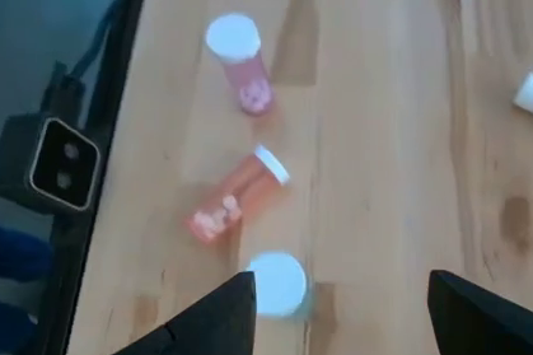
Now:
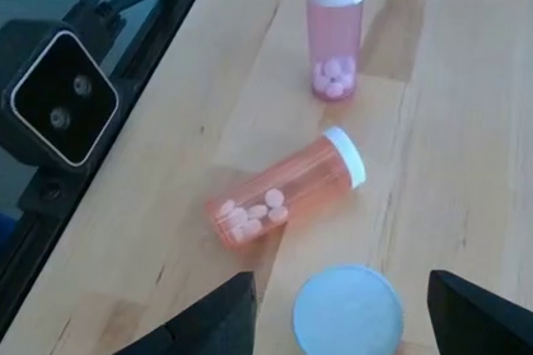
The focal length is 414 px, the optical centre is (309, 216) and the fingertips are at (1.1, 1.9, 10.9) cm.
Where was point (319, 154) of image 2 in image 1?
[254, 167]
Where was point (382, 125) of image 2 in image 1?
[297, 127]
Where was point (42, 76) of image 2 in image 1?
[44, 156]
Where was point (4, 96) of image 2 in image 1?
[25, 180]
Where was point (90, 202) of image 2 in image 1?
[100, 229]
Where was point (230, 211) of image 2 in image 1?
[201, 219]
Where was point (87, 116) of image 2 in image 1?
[80, 171]
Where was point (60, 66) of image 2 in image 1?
[53, 143]
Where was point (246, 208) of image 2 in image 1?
[210, 214]
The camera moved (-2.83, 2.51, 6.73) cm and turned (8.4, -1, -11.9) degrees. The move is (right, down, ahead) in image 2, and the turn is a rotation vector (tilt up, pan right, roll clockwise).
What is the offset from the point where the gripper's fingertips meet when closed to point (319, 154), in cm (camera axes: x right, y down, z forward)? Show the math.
Match in image 1: (254, 167)
Lens distortion: small
With the camera's turn undone = (254, 167) rotated by (-8.4, 1, 11.9) degrees = (267, 218)
Parallax in y = 218 − 154 = 64 px
Pixels from centre = 218 − 216 = 2 px
Depth = (focal length × move down − pixels from centre × move ahead) / parallax = (414 × 2.51 − 2 × 6.73) / 64 = (1039.14 − 13.46) / 64 = 1025.68 / 64 = 16.0 cm
Right of the camera = (x − centre x) × depth / focal length = (319 − 309) × 16.0 / 414 = 0.4 cm
Down from the camera = (y − centre y) × depth / focal length = (154 − 216) × 16.0 / 414 = -2.4 cm
From the fingertips = (right, down, depth) − fingertips = (0.4, -2.4, 16.0) − (1.1, 1.9, 10.9) = (-0.7, -4.3, 5.1) cm
Is that point where the fingertips would close? no
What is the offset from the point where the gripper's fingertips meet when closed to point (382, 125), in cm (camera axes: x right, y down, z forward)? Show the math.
Match in image 1: (297, 127)
Lens distortion: small
With the camera's turn undone = (297, 127) rotated by (-8.4, 1, 11.9) degrees = (316, 189)
Parallax in x = 316 − 382 = -66 px
Pixels from centre = 316 − 309 = 7 px
Depth = (focal length × move right − pixels from centre × move ahead) / parallax = (414 × (-2.83) − 7 × 6.73) / (-66) = (-1171.62 − 47.11) / (-66) = -1218.73 / (-66) = 18.5 cm
Right of the camera = (x − centre x) × depth / focal length = (382 − 309) × 18.5 / 414 = 3.3 cm
Down from the camera = (y − centre y) × depth / focal length = (125 − 216) × 18.5 / 414 = -4.1 cm
From the fingertips = (right, down, depth) − fingertips = (3.3, -4.1, 18.5) − (1.1, 1.9, 10.9) = (2.2, -6.0, 7.6) cm
Is that point where the fingertips would close? no
